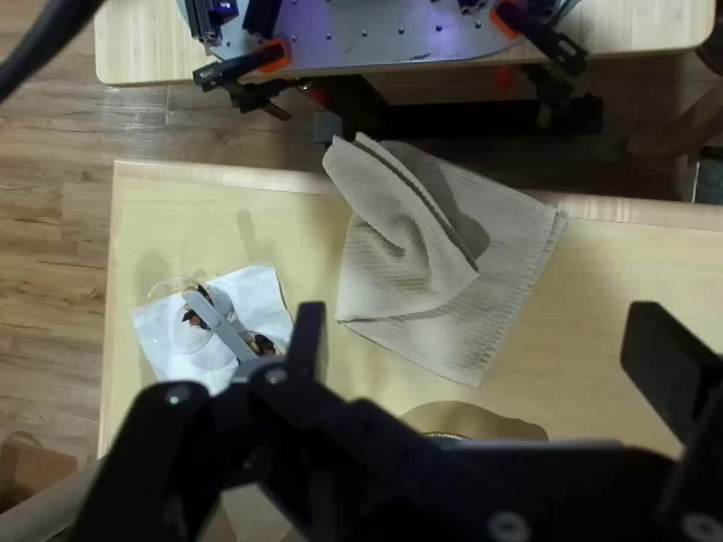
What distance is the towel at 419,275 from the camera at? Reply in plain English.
The towel at 419,275 sits 0.593 m from the camera.
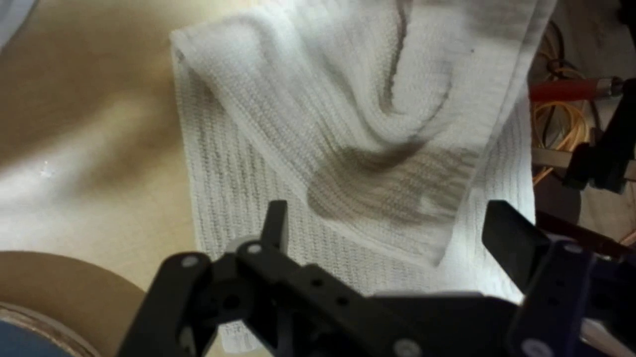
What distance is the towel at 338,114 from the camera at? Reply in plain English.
The towel at 338,114 sits 0.190 m from the camera.
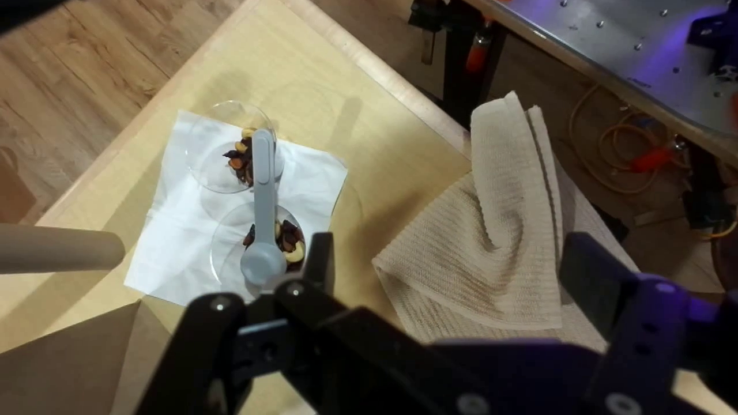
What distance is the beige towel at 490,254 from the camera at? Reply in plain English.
The beige towel at 490,254 sits 0.383 m from the camera.
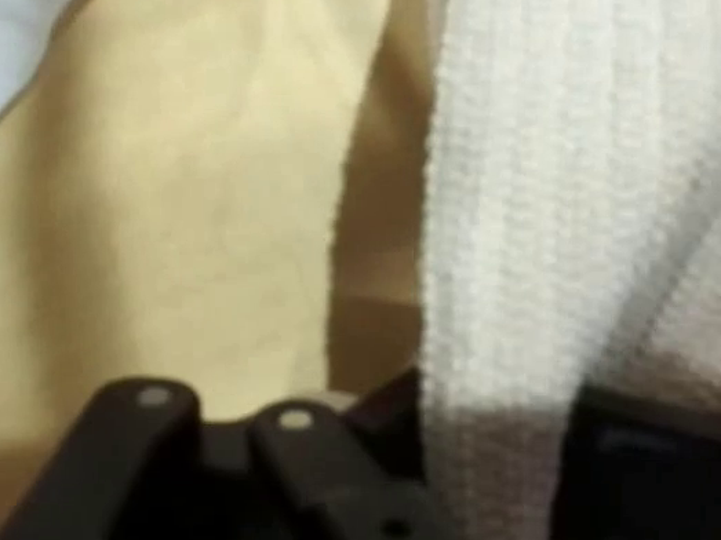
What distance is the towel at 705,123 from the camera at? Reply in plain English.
The towel at 705,123 sits 0.136 m from the camera.
